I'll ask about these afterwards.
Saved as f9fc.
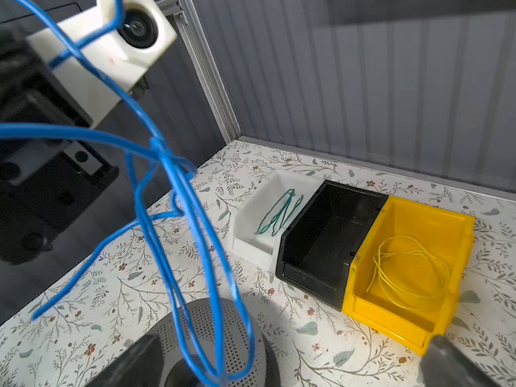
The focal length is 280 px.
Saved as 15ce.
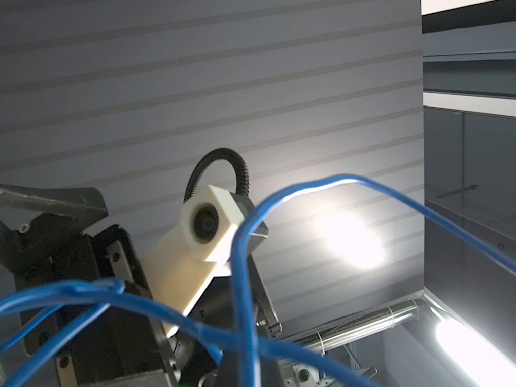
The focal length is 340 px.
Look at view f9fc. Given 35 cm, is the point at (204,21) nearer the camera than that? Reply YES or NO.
NO
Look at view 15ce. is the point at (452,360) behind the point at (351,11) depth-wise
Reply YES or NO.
YES
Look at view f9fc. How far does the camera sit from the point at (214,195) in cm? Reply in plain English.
The point at (214,195) lies at roughly 72.7 cm from the camera.
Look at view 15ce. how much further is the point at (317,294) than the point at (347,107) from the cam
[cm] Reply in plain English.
The extra depth of the point at (317,294) over the point at (347,107) is 12.3 cm.
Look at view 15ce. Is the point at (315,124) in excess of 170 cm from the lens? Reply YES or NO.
NO
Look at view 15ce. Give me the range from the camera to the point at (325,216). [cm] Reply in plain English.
The estimated depth of the point at (325,216) from the camera is 75.7 cm.
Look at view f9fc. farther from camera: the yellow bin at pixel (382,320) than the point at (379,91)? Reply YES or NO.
NO
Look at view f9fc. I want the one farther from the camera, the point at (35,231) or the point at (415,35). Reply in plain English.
Ranking the point at (35,231) and the point at (415,35) by depth, the farther comes out as the point at (415,35).
